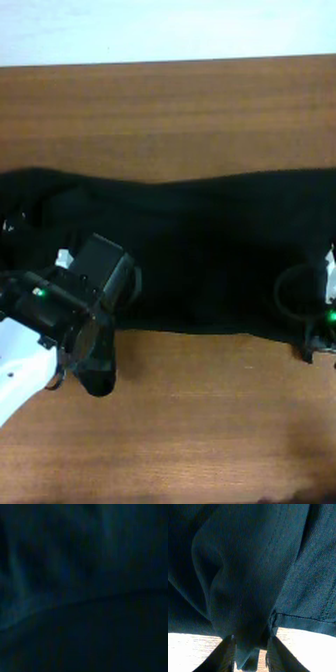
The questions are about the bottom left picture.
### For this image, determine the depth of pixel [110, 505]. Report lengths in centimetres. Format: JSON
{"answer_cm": 17.6}

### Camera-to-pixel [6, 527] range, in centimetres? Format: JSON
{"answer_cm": 18.4}

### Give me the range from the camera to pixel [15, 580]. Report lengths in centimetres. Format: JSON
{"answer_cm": 18.7}

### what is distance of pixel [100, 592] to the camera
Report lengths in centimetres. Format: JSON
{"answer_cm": 18.0}

